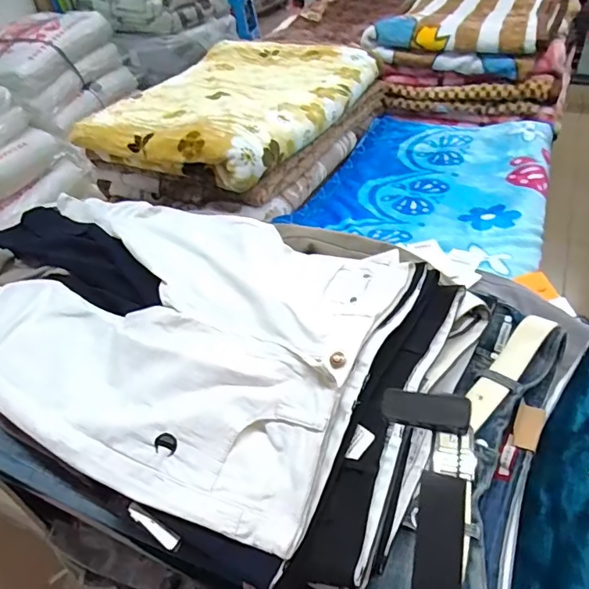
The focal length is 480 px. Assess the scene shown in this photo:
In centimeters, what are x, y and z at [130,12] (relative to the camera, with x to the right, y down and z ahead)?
(-75.4, -129.1, 220.1)

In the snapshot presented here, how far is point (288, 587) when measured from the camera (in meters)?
0.433

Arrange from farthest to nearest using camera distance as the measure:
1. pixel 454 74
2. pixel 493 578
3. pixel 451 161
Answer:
pixel 454 74, pixel 451 161, pixel 493 578

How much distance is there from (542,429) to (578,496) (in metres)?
0.074

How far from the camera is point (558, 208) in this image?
2.016 m

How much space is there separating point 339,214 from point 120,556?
0.754 metres

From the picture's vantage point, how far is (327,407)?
491 mm

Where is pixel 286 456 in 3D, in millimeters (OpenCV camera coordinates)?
(-8, 165, 489)

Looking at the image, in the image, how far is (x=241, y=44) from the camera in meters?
1.459

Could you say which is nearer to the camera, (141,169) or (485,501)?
(485,501)

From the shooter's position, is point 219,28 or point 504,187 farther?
point 219,28

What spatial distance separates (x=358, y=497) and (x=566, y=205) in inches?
79.77

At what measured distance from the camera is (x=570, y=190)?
2.169 metres

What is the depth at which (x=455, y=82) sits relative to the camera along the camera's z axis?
52.87 inches

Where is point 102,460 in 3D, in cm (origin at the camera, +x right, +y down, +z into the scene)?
(-21.2, 18.3, 53.0)

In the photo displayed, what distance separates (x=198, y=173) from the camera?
38.11 inches

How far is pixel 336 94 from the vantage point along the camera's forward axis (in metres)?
1.174

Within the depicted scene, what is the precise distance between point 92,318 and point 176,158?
1.415 feet

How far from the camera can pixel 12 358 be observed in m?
0.646

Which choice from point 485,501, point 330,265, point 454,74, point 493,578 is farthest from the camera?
point 454,74

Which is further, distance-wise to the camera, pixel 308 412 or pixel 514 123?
pixel 514 123

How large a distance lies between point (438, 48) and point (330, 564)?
131.9cm

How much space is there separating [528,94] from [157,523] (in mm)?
1328
